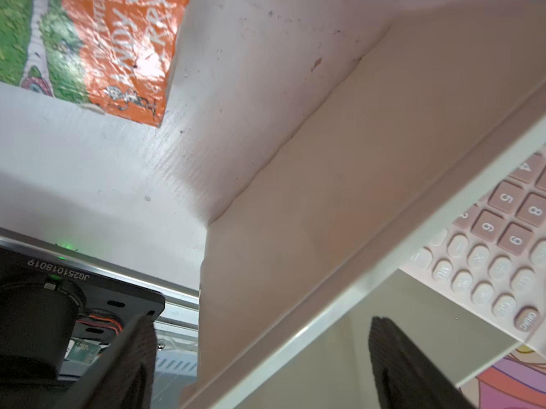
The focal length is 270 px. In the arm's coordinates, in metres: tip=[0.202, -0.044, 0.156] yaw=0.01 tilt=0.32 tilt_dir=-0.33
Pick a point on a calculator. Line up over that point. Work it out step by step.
Calculator: pixel (520, 244)
Going straight down, the gripper lands at: (221, 143)
Error right in the image ≈ 0.194 m
Error up in the image ≈ -0.050 m
Image right, in the arm's axes = (cos(yaw), sin(yaw)) = (cos(0.01), sin(0.01)) = (1.000, 0.010)
Image up, in the arm's axes = (-sin(yaw), cos(yaw)) = (-0.010, 1.000)
Move = error right × image right + error up × image up = 0.194 × (1.000, 0.010) + (-0.050) × (-0.010, 1.000) = (0.195, -0.048) m
Target = tip + move = (0.202, -0.044) + (0.195, -0.048) = (0.397, -0.092) m
Length of the move = √(0.195² + (-0.048)²) = 0.201 m
Lined up before the move (within 0.02 m)? 0.201 ≥ 0.02, so no
